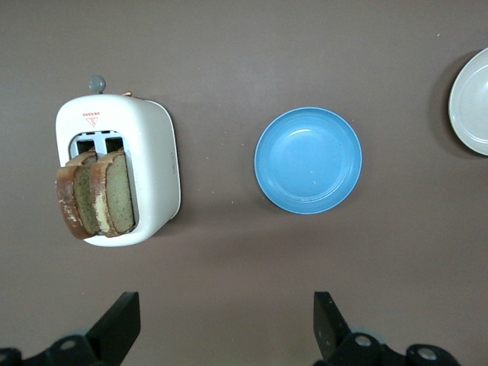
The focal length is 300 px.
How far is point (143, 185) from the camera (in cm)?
42.3
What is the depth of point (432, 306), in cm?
61.8
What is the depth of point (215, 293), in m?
0.625
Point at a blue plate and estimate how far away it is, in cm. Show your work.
Pixel: (307, 158)
Edges: (255, 160), (361, 160)
Span in the image = 361 − 255 = 106 px
Actual span ≈ 19.9 cm
Distance = focal length × actual span ÷ span in the image = 300 × 19.9 ÷ 106 = 56.3 cm
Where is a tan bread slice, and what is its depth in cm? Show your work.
Pixel: (73, 175)
Edges: (75, 156), (79, 238)
Span in the image = √((79 − 75)² + (238 − 156)²) = 82 px
Actual span ≈ 10.7 cm
Distance = focal length × actual span ÷ span in the image = 300 × 10.7 ÷ 82 = 39.1 cm
